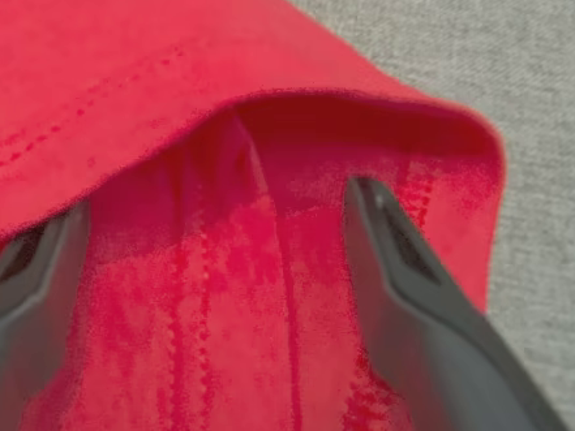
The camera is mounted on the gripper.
Which one is deeper in the image, the hem at (86,132) or the surface at (357,143)? -> The surface at (357,143)
From this vantage point, how far off is the surface at (189,232) (centimeters)? -> 10.8 centimeters
Say which is nearer to the lens: the surface at (540,235) or the surface at (114,128). -> The surface at (114,128)
